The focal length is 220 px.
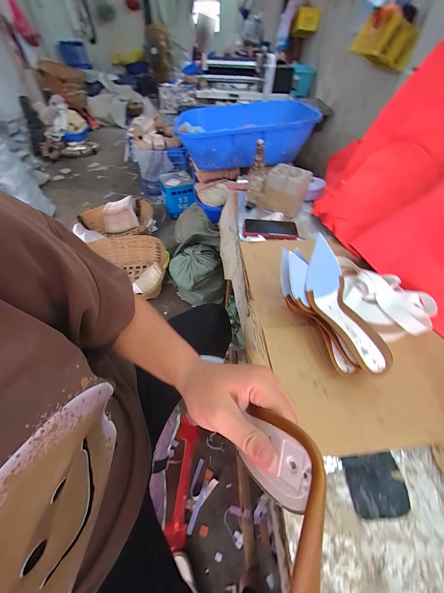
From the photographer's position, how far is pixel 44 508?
169 millimetres

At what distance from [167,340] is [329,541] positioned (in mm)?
317

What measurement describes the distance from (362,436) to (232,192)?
83.2 centimetres

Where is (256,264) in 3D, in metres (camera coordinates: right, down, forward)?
(0.094, -0.088, 0.597)

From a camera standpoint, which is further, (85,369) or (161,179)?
(161,179)

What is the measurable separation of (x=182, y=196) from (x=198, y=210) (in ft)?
1.767

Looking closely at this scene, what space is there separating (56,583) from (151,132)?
8.868ft

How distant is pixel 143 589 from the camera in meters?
0.320

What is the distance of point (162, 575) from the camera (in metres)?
0.333

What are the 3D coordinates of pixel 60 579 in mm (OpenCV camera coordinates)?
(-151, 263, 204)

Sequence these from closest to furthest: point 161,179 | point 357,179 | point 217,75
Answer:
point 357,179 < point 217,75 < point 161,179

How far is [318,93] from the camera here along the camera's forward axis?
67.06 inches

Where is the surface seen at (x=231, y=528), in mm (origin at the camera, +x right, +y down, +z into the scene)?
(34, 825, 778)

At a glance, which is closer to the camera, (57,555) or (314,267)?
(57,555)

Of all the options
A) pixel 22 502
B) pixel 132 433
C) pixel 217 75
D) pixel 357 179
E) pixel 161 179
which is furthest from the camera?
pixel 161 179

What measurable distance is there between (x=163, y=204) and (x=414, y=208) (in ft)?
7.002

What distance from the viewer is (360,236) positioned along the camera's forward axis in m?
0.579

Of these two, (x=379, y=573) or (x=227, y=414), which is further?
(x=379, y=573)

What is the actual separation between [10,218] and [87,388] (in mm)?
156

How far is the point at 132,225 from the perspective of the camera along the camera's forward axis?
76.65 inches

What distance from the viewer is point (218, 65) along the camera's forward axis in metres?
1.567

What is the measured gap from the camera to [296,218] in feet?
2.408

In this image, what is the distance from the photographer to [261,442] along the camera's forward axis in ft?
0.532
